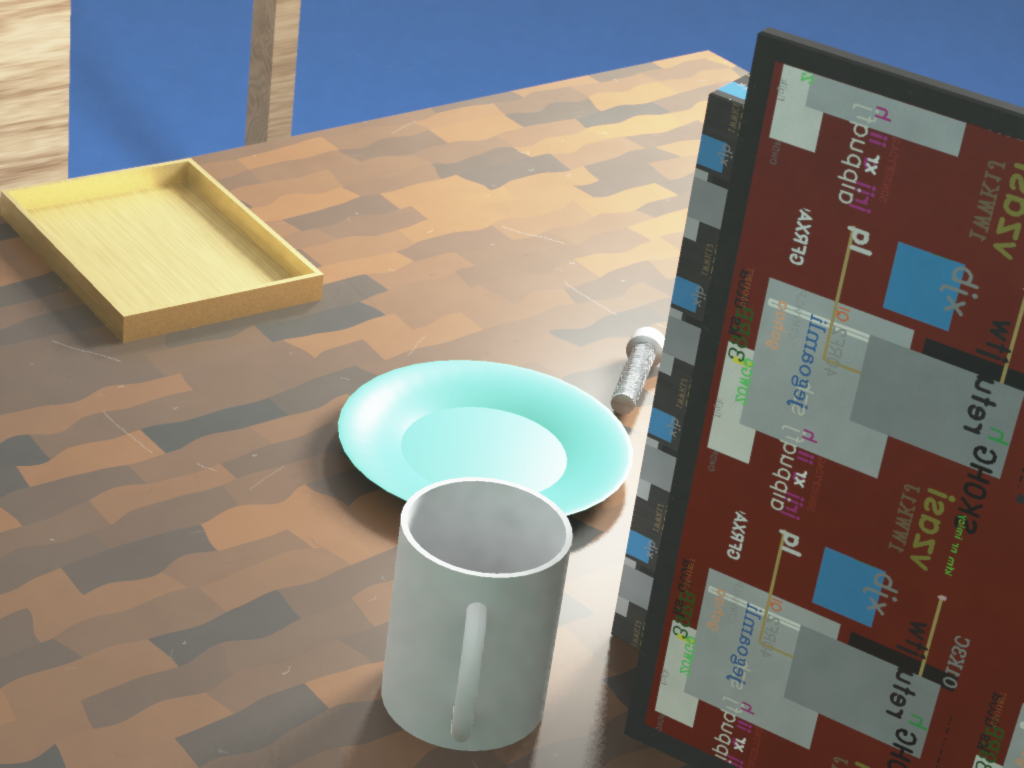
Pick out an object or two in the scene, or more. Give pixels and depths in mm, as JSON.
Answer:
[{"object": "plate", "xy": [485, 432], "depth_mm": 1297}, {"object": "bolt", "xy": [637, 368], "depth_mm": 1355}]

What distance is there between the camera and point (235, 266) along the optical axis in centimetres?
144.1

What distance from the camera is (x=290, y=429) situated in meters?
1.28

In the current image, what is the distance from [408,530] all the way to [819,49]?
354mm

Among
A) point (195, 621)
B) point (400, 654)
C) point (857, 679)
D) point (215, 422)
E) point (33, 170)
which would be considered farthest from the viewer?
point (33, 170)

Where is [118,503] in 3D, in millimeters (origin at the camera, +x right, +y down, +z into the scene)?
(-221, 67, 1194)

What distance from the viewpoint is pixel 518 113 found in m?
1.73

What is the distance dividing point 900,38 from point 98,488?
347.9cm

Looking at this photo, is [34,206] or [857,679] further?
[34,206]

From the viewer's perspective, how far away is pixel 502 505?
3.514ft

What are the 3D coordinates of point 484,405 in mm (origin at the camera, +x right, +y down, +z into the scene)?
(-17, 13, 1322)

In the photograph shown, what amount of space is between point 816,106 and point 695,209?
235 mm

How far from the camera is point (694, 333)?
103.8 centimetres

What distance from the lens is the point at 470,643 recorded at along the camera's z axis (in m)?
0.98

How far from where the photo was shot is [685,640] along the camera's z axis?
35.79 inches

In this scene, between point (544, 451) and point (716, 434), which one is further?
point (544, 451)

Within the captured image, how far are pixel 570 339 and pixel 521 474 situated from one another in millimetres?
179

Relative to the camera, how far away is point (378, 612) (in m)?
1.14
